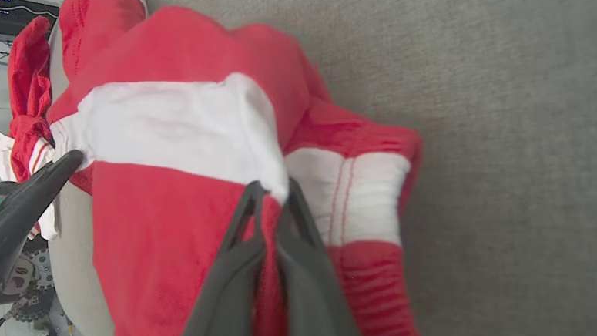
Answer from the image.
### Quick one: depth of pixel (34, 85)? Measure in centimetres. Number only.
50.9

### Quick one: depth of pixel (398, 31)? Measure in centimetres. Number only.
12.4

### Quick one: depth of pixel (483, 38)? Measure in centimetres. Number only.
10.7

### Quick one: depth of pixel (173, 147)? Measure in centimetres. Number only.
12.9

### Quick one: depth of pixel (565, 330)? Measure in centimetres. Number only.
9.9

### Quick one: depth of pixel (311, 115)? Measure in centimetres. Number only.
11.3

